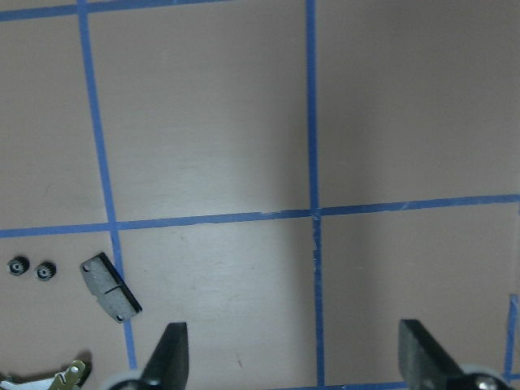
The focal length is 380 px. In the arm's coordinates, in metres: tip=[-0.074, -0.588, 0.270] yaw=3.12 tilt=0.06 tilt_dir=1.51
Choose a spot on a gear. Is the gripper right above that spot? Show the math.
Gear: at (19, 266)
Spot straight below the gripper: (274, 203)
Error right in the image ≈ -0.311 m
Error up in the image ≈ -0.069 m
Image right, in the arm's axes = (cos(yaw), sin(yaw)) = (cos(3.12), sin(3.12)) = (-1.000, 0.022)
Image up, in the arm's axes = (-sin(yaw), cos(yaw)) = (-0.022, -1.000)
Move = error right × image right + error up × image up = -0.311 × (-1.000, 0.022) + (-0.069) × (-0.022, -1.000) = (0.313, 0.062) m
Goal = tip + move = (-0.074, -0.588) + (0.313, 0.062) = (0.239, -0.526) m
Length of the move = √(0.313² + 0.062²) = 0.319 m
Lined up (within 0.02 m)? 0.319 ≥ 0.02, so no
